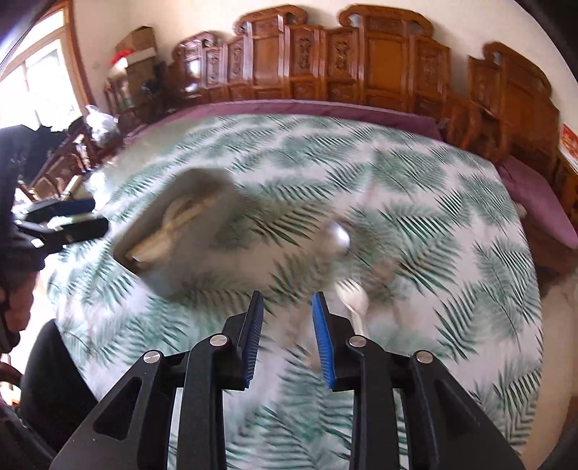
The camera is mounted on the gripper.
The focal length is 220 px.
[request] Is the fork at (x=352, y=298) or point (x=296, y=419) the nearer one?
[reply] point (x=296, y=419)
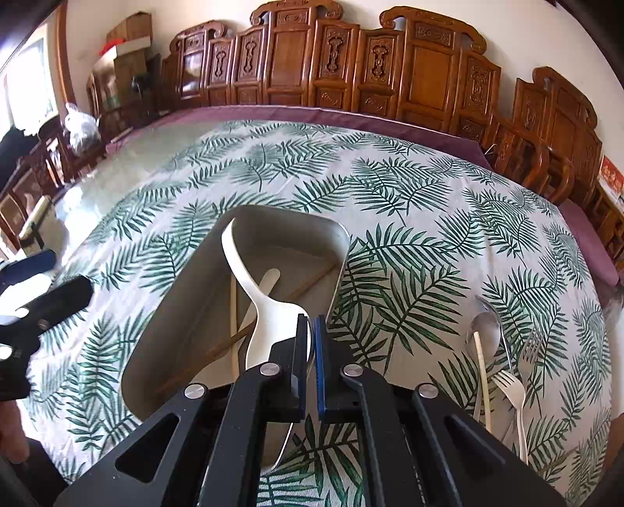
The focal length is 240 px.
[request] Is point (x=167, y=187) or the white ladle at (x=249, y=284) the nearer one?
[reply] the white ladle at (x=249, y=284)
